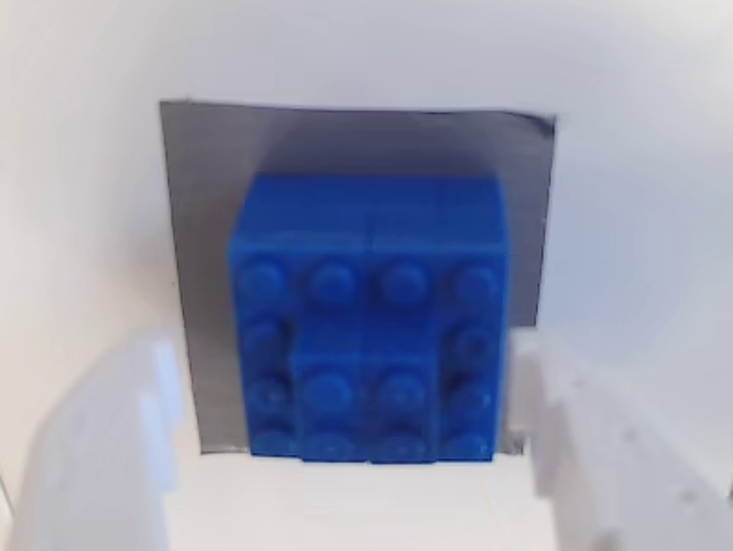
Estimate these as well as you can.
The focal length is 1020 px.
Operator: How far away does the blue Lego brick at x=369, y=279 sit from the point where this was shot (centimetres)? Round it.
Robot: Around 12 centimetres
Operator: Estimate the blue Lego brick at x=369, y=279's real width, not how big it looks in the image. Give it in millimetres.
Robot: Around 32 millimetres
